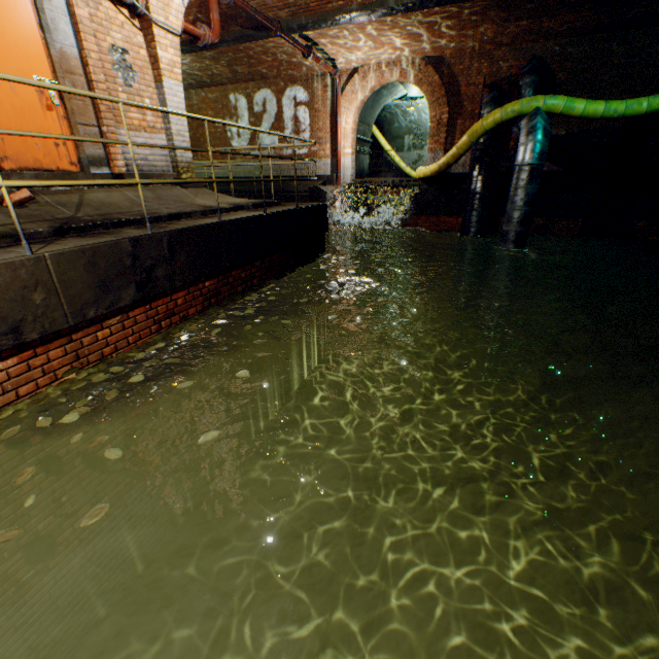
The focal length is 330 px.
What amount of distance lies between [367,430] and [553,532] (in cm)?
393

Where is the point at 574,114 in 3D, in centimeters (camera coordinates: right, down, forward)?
(640, -562, 862)

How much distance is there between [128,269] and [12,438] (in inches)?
72.9

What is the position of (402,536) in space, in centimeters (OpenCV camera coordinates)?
(130, 371, 589)

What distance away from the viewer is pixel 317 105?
13.8 metres

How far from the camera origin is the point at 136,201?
542 cm

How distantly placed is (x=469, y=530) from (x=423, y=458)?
64.7 inches

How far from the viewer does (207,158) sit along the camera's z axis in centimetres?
1670

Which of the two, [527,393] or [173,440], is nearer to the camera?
[173,440]

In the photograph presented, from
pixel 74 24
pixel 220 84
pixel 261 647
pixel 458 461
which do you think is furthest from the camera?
pixel 220 84

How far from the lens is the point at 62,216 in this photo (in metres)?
4.19

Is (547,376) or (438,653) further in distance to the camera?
(547,376)

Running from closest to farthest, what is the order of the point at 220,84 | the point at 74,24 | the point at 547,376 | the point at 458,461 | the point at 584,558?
the point at 74,24 < the point at 584,558 < the point at 458,461 < the point at 547,376 < the point at 220,84

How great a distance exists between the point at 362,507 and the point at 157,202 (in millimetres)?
6633

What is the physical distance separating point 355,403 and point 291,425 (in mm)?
2067

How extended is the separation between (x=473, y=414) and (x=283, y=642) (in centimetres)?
674

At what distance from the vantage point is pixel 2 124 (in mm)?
4148

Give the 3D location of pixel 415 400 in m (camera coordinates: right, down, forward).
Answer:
(2.44, 2.00, 9.35)

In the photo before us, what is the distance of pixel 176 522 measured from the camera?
496 cm

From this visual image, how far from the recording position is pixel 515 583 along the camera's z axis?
5270mm

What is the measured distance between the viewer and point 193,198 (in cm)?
645

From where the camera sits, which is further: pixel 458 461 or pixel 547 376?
pixel 547 376

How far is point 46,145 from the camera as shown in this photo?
15.1ft
